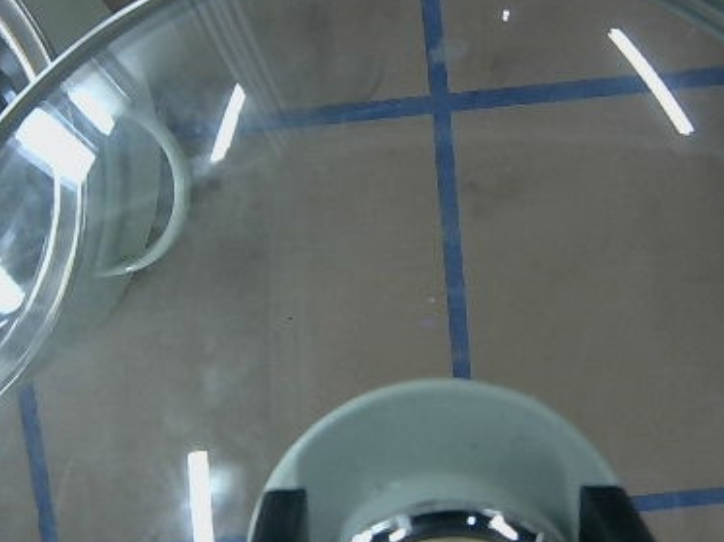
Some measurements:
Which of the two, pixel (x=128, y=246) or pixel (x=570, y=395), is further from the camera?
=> Pixel (x=570, y=395)
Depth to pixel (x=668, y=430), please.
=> Approximately 50.2cm
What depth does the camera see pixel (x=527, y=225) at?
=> Approximately 47.9cm
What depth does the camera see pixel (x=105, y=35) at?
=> Approximately 21.0cm
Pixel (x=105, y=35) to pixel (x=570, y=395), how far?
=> Approximately 36.1cm
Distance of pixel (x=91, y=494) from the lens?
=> Approximately 45.0cm
